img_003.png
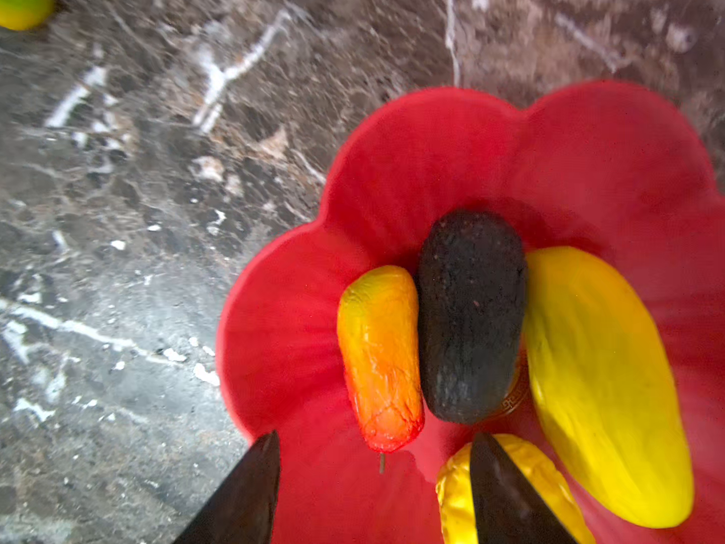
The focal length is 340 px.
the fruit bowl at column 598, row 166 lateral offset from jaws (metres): 0.102 to the right
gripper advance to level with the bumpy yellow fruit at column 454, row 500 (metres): 0.024
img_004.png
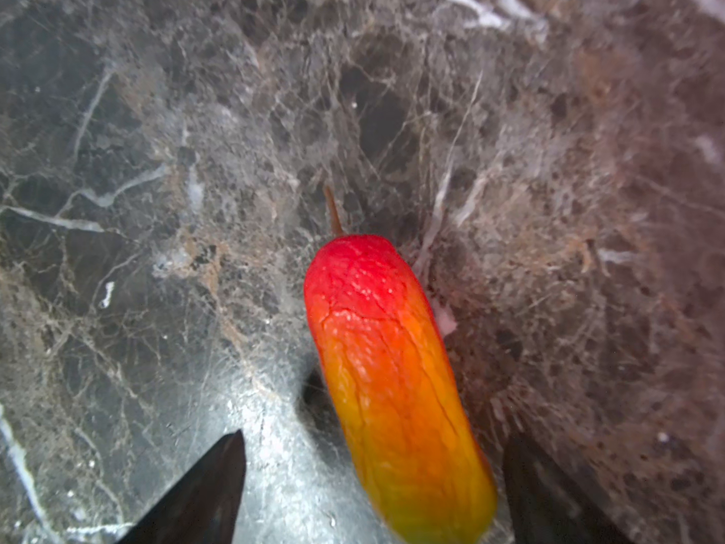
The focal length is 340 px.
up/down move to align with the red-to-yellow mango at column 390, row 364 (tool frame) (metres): 0.029 up
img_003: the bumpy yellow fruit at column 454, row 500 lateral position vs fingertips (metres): 0.037 to the right
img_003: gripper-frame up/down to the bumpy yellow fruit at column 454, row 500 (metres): 0.066 down
